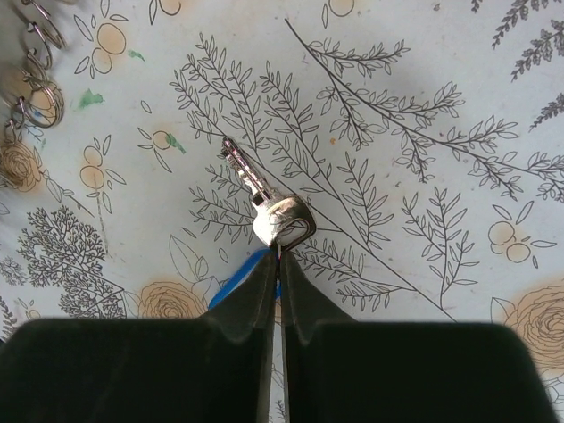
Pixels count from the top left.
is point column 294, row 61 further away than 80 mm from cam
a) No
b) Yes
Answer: b
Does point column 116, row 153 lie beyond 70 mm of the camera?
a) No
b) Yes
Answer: b
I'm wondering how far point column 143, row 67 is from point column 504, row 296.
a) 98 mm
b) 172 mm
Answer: b
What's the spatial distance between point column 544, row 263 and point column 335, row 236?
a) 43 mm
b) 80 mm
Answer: b
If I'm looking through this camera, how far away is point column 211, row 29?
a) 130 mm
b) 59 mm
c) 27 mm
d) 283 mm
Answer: a
